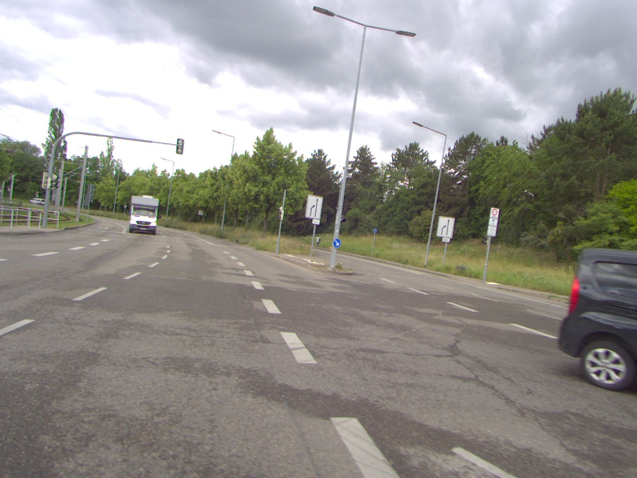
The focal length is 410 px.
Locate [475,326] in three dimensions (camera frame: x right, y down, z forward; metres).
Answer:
(3.62, 1.94, 9.24)

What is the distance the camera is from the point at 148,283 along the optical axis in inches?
393

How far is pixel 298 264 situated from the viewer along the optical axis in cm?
2125

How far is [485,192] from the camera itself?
4394 centimetres

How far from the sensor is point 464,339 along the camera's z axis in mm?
7616

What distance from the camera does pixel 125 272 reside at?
11270mm

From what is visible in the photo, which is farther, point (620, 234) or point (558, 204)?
point (558, 204)

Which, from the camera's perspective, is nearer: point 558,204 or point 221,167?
point 558,204

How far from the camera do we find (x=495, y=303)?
48.3 feet

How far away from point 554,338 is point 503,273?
2391 centimetres

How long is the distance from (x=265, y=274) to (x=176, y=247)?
9.96 metres

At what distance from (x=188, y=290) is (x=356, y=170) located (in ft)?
213

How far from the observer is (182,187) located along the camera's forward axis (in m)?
72.8

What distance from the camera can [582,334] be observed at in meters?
5.66

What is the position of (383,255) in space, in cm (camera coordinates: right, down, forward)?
(714, 169, 4437)

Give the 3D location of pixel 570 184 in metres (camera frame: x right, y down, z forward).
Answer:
(21.39, -4.46, 33.97)

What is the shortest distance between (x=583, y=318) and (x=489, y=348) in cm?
191

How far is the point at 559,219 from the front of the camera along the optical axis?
3923cm

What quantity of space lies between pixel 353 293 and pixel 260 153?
1077 inches

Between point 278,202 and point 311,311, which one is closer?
point 311,311

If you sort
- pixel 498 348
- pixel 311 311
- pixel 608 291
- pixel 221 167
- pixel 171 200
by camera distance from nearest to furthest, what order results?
pixel 608 291, pixel 498 348, pixel 311 311, pixel 221 167, pixel 171 200

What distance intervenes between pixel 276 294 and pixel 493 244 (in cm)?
3992

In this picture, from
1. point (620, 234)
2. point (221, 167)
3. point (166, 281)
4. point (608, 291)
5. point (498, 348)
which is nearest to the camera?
point (608, 291)
